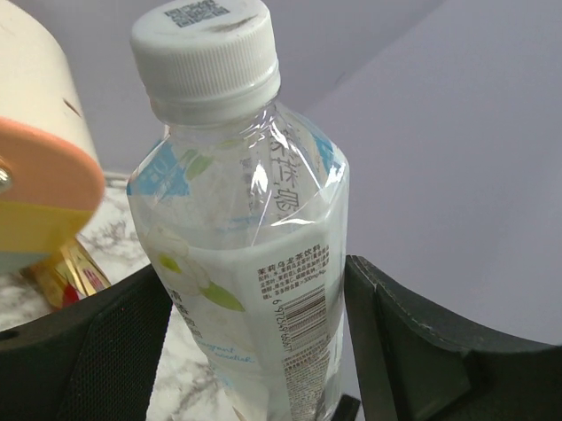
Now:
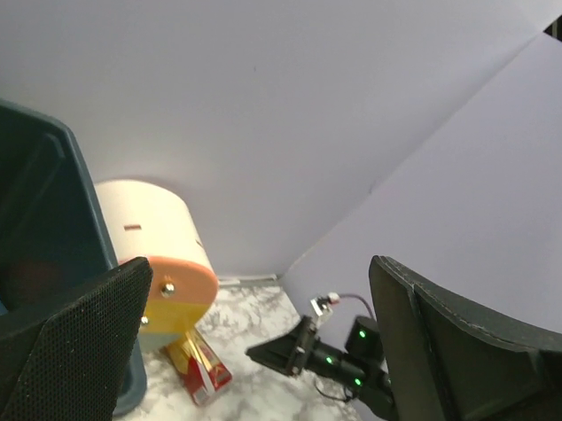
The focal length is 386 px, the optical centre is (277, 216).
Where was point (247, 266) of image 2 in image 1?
hidden
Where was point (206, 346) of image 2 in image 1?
[95, 270]
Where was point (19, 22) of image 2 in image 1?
out of view
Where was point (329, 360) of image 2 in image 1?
hidden
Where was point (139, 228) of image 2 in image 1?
out of view
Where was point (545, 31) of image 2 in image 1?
out of view
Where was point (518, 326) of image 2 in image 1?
on the gripper
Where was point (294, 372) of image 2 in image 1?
hidden
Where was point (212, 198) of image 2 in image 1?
[109, 47]
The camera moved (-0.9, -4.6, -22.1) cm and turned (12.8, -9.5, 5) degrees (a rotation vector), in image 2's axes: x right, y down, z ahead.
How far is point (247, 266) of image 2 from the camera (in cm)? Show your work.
Match in image 1: hidden, so can't triangulate
Depth ≈ 105.9 cm
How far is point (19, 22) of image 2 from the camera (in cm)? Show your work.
Match in image 1: out of view, so can't triangulate
Depth ≈ 37.9 cm
